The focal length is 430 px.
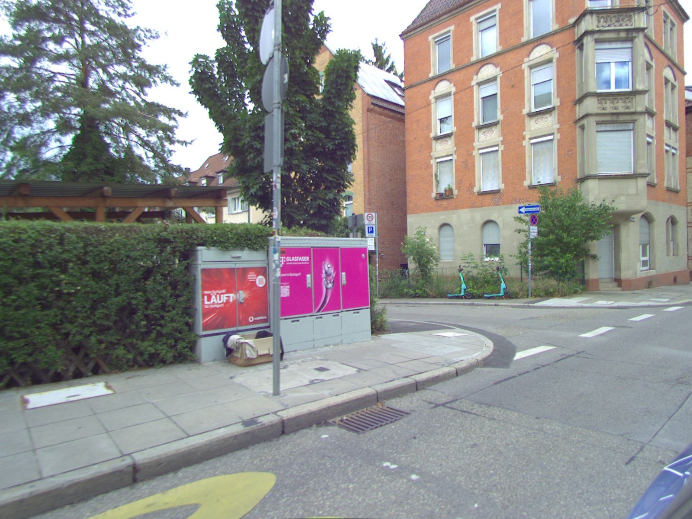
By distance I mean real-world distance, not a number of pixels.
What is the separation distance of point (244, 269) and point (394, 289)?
50.1 feet

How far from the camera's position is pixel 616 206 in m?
17.4

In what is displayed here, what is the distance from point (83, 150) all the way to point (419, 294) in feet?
63.8

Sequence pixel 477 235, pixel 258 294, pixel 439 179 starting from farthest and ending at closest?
pixel 439 179 > pixel 477 235 > pixel 258 294

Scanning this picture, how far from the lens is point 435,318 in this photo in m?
11.8

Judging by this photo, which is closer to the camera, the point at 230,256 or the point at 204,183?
the point at 230,256

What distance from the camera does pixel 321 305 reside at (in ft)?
23.0

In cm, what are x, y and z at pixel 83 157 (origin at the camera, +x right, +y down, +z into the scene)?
(-1412, -529, 2259)

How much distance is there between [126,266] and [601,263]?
18.4 meters

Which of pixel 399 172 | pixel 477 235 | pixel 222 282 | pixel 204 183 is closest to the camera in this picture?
pixel 222 282

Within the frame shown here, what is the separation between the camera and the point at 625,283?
18016 millimetres

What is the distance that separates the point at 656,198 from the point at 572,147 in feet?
16.6

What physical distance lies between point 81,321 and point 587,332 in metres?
8.86

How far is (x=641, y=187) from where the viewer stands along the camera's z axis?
17.3 m

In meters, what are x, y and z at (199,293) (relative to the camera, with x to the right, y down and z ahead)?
(-2.01, 0.45, 5.85)

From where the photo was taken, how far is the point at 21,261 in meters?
4.52

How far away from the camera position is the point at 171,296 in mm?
6106

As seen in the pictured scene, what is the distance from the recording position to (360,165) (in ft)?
89.9

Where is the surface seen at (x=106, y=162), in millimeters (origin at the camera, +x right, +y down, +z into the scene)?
(-13446, -5225, 23648)

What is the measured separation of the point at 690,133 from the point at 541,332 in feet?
73.5

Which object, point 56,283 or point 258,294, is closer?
point 56,283

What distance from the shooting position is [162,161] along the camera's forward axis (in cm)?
2706

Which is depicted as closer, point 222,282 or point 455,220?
point 222,282
